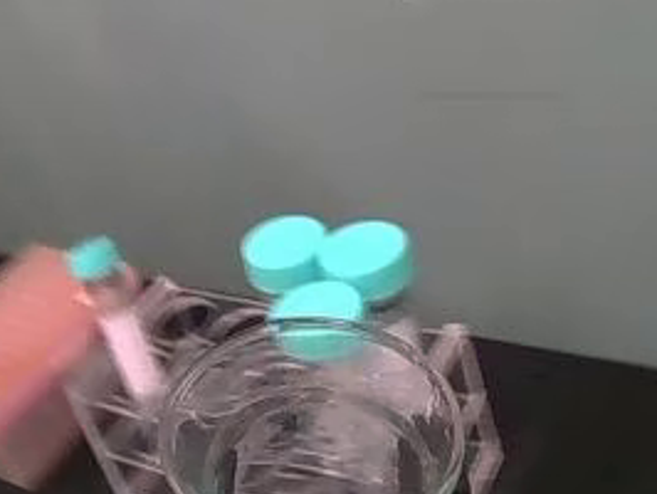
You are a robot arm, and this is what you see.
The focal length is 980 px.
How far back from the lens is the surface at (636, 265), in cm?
77.3
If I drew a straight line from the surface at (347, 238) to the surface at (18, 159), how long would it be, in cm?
80.4
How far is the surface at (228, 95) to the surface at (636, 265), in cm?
36.5
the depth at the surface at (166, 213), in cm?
101.4
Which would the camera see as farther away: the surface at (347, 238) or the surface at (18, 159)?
surface at (18, 159)
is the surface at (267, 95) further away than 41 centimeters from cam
yes
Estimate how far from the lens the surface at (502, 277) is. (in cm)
84.6
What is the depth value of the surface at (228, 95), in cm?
85.8
